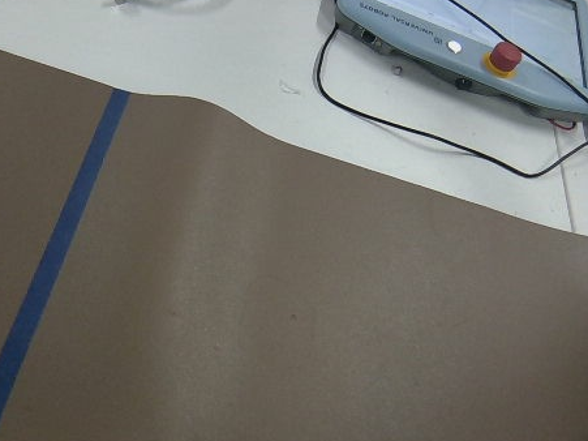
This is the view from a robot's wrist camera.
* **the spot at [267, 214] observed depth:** 33.9 cm
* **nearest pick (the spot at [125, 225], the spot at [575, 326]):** the spot at [125, 225]
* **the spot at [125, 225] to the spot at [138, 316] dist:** 5.1 cm
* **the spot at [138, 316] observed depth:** 27.9 cm
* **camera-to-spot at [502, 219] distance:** 39.8 cm
